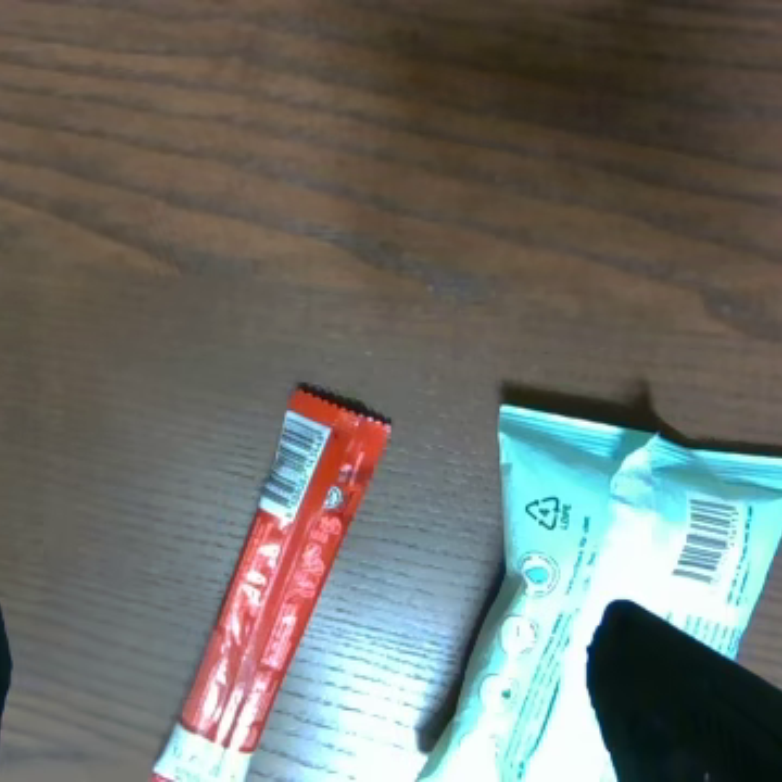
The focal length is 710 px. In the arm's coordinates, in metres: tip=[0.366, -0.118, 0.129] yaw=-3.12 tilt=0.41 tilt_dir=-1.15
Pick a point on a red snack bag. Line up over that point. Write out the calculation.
Red snack bag: pixel (333, 442)
Where the gripper would land: (357, 466)
Error right in the image ≈ -0.008 m
Error up in the image ≈ 0.007 m
Image right, in the arm's axes = (cos(yaw), sin(yaw)) = (cos(-3.12), sin(-3.12)) = (-1.000, -0.022)
Image up, in the arm's axes = (-sin(yaw), cos(yaw)) = (0.022, -1.000)
Move = error right × image right + error up × image up = -0.008 × (-1.000, -0.022) + 0.007 × (0.022, -1.000) = (0.008, -0.007) m
Target = tip + move = (0.366, -0.118) + (0.008, -0.007) = (0.374, -0.125) m
Distance to move = √(0.008² + (-0.007)²) = 0.011 m
Lined up before moving (within 0.02 m)? 0.011 < 0.02, so yes
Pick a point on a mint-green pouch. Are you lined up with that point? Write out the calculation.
Mint-green pouch: pixel (646, 520)
Where the gripper would land: (357, 466)
Error right in the image ≈ 0.081 m
Error up in the image ≈ -0.008 m
Image right, in the arm's axes = (cos(yaw), sin(yaw)) = (cos(-3.12), sin(-3.12)) = (-1.000, -0.022)
Image up, in the arm's axes = (-sin(yaw), cos(yaw)) = (0.022, -1.000)
Move = error right × image right + error up × image up = 0.081 × (-1.000, -0.022) + (-0.008) × (0.022, -1.000) = (-0.081, 0.006) m
Target = tip + move = (0.366, -0.118) + (-0.081, 0.006) = (0.285, -0.112) m
Distance to move = √((-0.081)² + 0.006²) = 0.081 m
Lined up (within 0.02 m)? 0.081 ≥ 0.02, so no
